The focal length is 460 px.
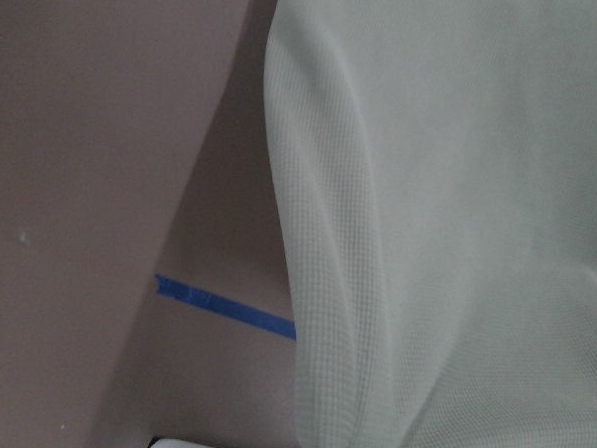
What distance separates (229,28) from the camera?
0.858ft

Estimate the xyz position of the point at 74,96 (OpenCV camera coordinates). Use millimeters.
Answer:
(-120, -68, 249)

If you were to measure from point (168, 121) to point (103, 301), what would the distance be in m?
0.107

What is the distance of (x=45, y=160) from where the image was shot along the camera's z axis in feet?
0.810

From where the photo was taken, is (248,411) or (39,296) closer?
(39,296)

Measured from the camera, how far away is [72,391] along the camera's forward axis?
0.846ft

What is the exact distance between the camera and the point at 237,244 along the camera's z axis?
27.0cm

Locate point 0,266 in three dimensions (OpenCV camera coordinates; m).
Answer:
(-0.160, 0.023, 0.247)

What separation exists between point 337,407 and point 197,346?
15.2cm

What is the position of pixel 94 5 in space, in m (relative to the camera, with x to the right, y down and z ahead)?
(-0.108, -0.116, 0.247)

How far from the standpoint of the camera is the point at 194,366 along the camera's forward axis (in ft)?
0.883

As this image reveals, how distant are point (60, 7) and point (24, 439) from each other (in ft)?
0.777

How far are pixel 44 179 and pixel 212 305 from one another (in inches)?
4.47

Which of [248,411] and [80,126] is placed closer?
[80,126]

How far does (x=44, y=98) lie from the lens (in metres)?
0.246

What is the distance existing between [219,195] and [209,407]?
126 mm

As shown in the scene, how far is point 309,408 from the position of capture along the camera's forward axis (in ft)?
0.453

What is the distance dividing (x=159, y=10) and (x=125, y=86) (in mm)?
46

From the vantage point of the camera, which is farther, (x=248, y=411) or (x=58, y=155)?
(x=248, y=411)

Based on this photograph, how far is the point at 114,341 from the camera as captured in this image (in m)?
0.260

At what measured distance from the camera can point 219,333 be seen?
271 millimetres
